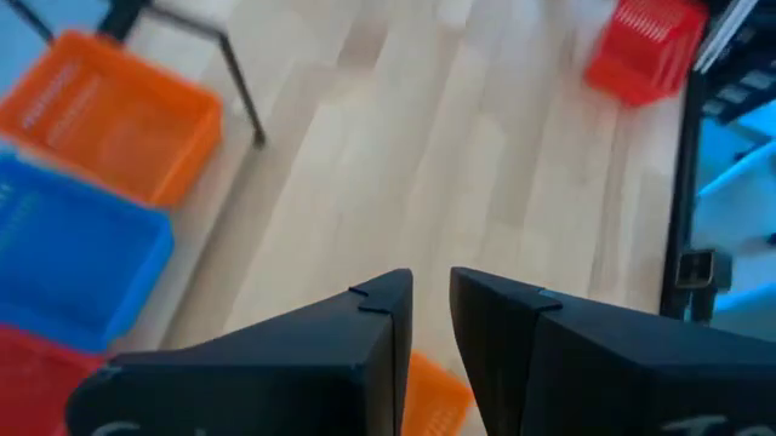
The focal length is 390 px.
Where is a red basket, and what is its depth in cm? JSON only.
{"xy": [652, 32], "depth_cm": 58.3}
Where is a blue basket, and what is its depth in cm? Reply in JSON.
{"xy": [85, 242], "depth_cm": 34.9}
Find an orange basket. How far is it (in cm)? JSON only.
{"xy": [103, 114], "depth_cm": 37.6}
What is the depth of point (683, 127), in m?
0.576
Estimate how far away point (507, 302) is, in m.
0.071
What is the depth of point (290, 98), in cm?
47.7
